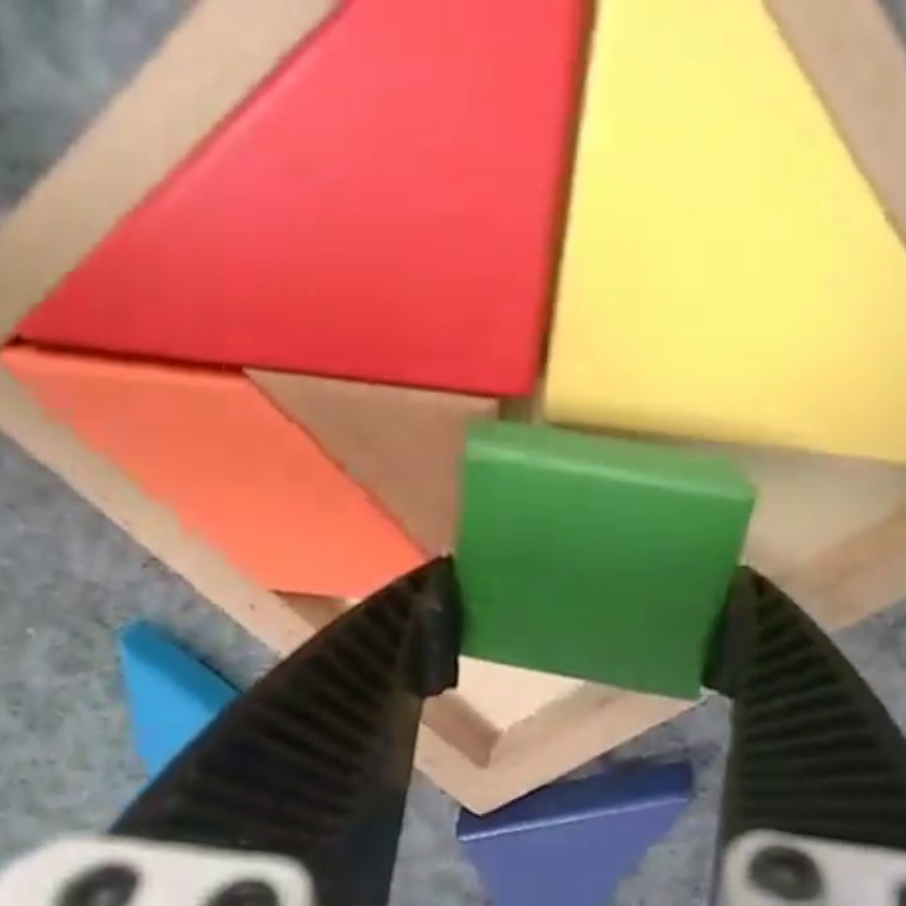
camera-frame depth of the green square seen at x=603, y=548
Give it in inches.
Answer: 4 in.
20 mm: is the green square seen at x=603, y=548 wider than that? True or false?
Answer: True.
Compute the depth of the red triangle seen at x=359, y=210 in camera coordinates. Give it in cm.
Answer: 11 cm.
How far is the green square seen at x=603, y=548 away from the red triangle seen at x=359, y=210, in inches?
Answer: 2 in.
